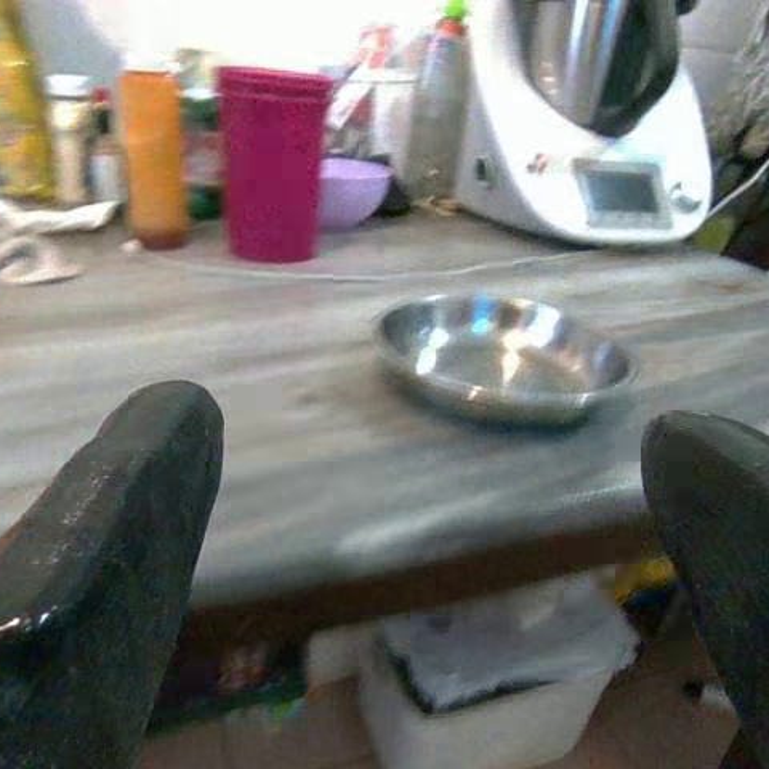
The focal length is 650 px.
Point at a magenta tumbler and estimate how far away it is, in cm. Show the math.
Pixel: (268, 209)
Opposite edges: (257, 259), (275, 71)
Size in the image = √((275 - 257)² + (259 - 71)²) = 189 px
Actual size ≈ 15.8 cm
Depth = focal length × actual size / size in the image = 650 × 15.8 / 189 = 54.3 cm
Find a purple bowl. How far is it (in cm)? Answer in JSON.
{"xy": [354, 185], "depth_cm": 68.3}
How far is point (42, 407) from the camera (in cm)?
33.0
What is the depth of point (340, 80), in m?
0.806
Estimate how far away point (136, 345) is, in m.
0.409
